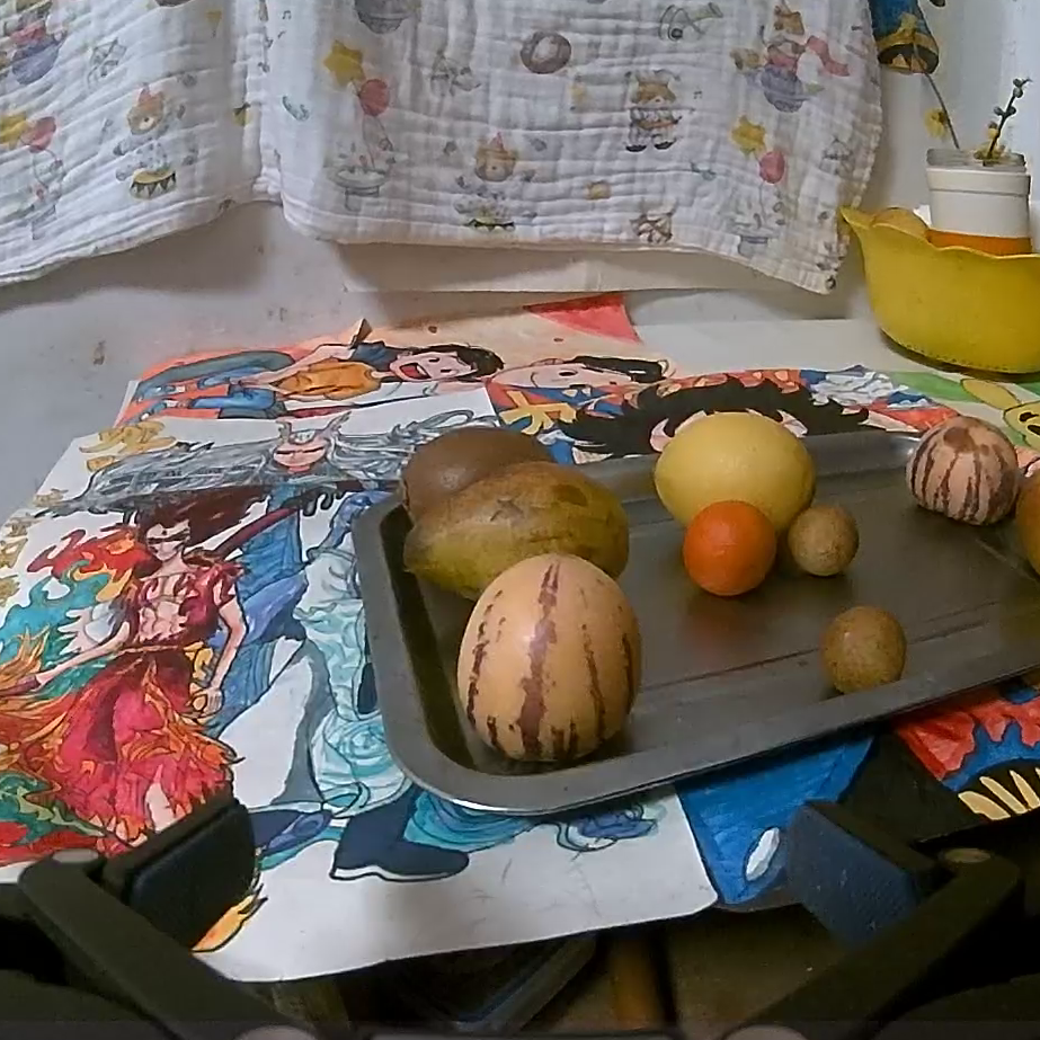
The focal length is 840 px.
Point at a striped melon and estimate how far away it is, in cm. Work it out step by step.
Pixel: (547, 664)
Edges: (538, 761), (561, 554)
Size in the image = √((561 − 538)² + (761 − 554)²) = 208 px
Physical size ≈ 5.4 cm
Distance from the camera = focal length × physical size / size in the image = 840 × 5.4 / 208 = 21.8 cm
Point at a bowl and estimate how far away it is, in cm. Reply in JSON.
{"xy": [948, 302], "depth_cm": 50.1}
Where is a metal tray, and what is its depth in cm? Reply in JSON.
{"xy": [735, 678], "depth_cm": 25.9}
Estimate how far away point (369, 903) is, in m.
0.187
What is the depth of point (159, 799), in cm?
22.4
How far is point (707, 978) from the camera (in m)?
0.175
